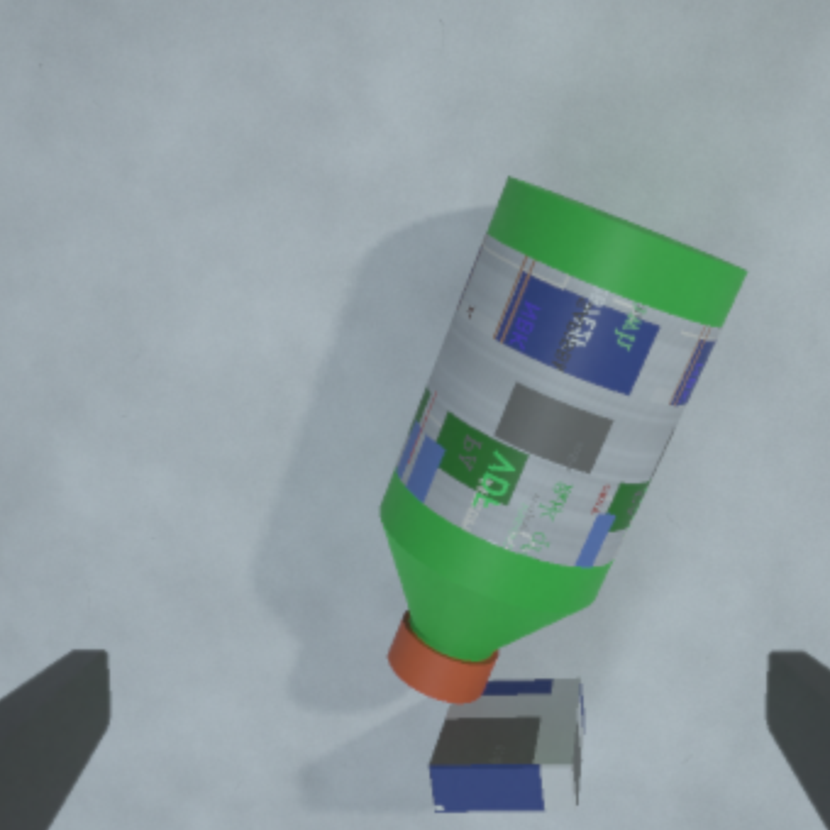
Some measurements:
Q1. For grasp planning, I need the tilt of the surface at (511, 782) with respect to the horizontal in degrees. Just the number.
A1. 0

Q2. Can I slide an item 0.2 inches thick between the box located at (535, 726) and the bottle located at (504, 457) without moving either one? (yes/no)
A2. Yes

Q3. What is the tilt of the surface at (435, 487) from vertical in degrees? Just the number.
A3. 55

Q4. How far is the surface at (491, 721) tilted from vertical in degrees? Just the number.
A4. 0

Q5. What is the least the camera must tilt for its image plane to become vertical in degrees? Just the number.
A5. 73

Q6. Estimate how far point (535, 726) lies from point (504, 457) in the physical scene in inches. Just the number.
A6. 3.8

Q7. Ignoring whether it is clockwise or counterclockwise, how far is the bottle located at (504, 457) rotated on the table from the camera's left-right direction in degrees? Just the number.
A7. 69

